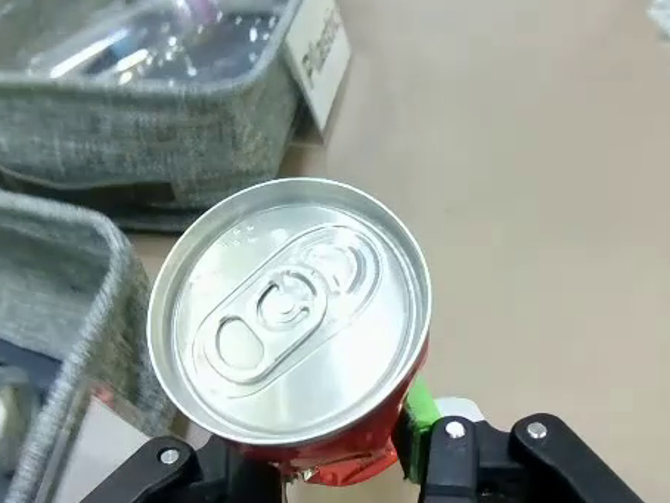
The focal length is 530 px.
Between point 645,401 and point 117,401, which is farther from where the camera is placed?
point 645,401

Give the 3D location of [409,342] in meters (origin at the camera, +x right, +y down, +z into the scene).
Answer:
(0.014, 0.017, 0.097)

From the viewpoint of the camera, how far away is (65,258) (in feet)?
0.763

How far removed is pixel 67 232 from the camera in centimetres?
20.5

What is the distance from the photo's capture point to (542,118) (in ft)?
1.185

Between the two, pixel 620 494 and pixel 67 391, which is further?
pixel 67 391

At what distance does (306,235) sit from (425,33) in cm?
38.7

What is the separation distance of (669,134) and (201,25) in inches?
14.55

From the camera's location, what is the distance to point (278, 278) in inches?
4.21

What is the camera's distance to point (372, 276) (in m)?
0.104

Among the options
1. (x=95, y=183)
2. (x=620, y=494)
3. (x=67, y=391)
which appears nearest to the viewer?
(x=620, y=494)

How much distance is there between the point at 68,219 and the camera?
0.198 metres

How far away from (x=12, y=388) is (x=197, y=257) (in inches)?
5.92

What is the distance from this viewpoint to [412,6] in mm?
469

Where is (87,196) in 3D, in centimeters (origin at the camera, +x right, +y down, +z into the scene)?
(-13.7, -3.0, 27.6)

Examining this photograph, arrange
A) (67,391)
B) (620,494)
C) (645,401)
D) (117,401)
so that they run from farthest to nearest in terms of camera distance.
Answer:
1. (645,401)
2. (117,401)
3. (67,391)
4. (620,494)

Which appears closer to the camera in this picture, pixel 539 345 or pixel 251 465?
pixel 251 465

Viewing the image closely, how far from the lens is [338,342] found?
0.323 feet

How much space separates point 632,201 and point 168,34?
343mm

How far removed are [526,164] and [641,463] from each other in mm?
200

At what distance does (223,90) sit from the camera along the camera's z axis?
226 mm

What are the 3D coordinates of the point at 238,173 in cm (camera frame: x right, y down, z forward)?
(-5.0, -4.0, 27.1)

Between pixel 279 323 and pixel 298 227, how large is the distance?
0.072 ft
